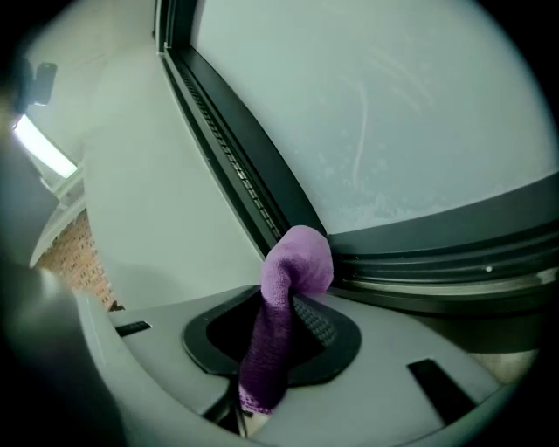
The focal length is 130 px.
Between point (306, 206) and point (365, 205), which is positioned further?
point (306, 206)

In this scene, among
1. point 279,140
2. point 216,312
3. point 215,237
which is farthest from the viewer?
point 215,237

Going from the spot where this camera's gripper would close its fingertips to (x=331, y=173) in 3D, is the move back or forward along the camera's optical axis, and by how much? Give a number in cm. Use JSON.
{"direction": "forward", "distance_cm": 4.4}

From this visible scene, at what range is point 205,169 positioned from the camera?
238 mm

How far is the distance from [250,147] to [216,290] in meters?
0.283

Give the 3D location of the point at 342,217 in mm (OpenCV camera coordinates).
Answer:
(85, -6, 170)

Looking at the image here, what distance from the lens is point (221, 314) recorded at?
0.201 feet

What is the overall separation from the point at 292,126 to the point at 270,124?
0.046m

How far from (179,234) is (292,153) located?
0.257m

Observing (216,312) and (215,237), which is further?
(215,237)

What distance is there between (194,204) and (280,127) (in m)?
0.212

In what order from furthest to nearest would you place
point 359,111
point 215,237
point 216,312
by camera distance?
point 215,237
point 359,111
point 216,312

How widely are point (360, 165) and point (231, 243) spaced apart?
250 mm

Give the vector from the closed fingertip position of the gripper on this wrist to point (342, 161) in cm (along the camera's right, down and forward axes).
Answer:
(7.7, -12.1, 2.5)

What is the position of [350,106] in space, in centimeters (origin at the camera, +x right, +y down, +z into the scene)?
(6.7, -10.9, 9.2)

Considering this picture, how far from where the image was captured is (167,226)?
21.9cm

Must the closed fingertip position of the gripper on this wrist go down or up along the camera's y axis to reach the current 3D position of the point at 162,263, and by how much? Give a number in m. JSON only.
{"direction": "down", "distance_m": 0.032}

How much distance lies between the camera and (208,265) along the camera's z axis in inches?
9.55

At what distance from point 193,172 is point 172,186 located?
0.174 feet

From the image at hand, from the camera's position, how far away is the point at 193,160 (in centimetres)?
23.2

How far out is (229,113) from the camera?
0.605 feet

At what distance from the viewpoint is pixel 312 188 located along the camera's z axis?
0.612 feet

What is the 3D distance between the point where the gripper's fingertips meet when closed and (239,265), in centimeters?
17.7

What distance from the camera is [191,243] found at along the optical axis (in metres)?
0.234

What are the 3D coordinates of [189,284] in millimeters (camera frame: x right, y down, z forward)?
(-189, 130, 230)

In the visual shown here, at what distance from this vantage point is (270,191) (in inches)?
7.74

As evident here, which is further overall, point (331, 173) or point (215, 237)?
point (215, 237)
